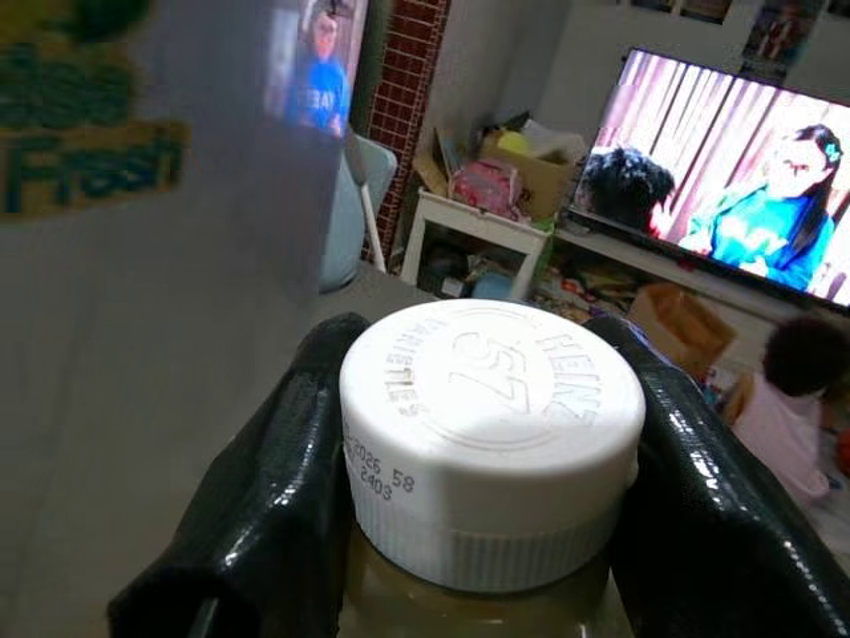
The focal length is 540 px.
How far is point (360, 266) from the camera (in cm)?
112.6
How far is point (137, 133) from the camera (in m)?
0.331
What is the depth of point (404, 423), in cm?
5.8
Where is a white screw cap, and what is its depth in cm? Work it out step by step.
Pixel: (493, 424)
Endpoints: (344, 446), (636, 446)
Span in the image = 636 - 344 = 292 px
True span ≈ 3.4 cm
Depth = focal length × true span / span in the image = 540 × 3.4 / 292 = 6.3 cm
